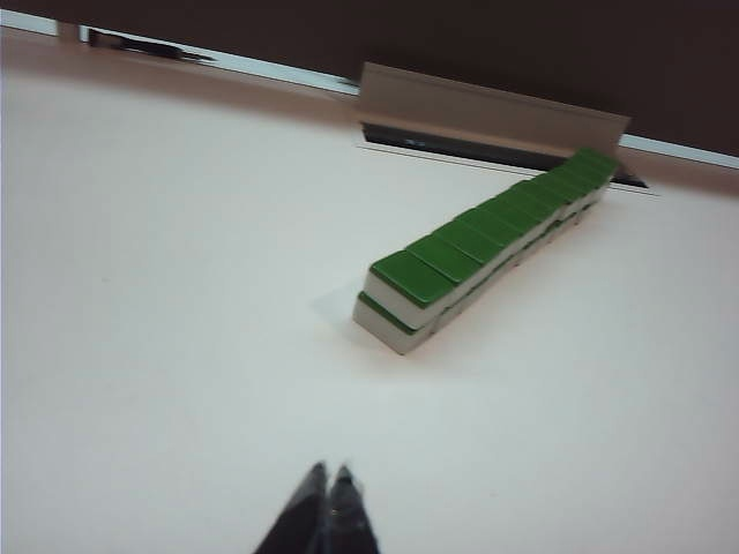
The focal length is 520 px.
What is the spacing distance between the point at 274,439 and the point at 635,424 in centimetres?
21.8

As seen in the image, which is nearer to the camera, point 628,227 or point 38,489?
point 38,489

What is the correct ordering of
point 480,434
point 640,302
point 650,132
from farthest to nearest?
point 650,132, point 640,302, point 480,434

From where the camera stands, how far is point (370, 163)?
0.521m

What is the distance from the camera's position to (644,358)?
37.5 cm

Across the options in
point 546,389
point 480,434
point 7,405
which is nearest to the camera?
point 7,405

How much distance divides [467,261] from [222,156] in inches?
9.66

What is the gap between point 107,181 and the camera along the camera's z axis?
38.1 centimetres

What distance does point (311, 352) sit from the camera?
0.298 meters

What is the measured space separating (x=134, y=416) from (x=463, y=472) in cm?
15.8

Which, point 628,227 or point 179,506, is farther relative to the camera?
point 628,227

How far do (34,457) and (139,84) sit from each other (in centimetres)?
42.1

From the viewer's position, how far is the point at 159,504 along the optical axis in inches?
8.32

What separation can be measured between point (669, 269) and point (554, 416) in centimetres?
27.2

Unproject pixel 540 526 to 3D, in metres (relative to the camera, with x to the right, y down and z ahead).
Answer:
(0.076, 0.117, 0.248)

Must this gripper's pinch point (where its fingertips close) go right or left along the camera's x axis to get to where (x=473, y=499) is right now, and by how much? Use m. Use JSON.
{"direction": "right", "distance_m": 0.054}

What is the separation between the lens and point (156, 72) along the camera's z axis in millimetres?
563

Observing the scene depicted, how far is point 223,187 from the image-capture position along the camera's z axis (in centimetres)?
41.5

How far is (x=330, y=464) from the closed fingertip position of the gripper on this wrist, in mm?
159

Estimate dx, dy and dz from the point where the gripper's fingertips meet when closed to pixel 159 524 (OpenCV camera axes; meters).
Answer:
(-0.076, 0.058, 0.111)

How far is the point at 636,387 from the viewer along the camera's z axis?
1.141 ft

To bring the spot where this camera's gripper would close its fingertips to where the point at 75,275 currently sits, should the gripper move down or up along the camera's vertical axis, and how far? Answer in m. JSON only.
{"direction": "up", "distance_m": 0.040}

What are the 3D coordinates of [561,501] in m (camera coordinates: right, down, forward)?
(0.091, 0.111, 0.262)

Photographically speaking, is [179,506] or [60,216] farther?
[60,216]

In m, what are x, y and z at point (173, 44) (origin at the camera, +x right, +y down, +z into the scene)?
(-0.227, -0.259, 0.582)

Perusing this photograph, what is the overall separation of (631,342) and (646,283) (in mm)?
103

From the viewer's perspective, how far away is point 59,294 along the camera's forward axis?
28.5 cm
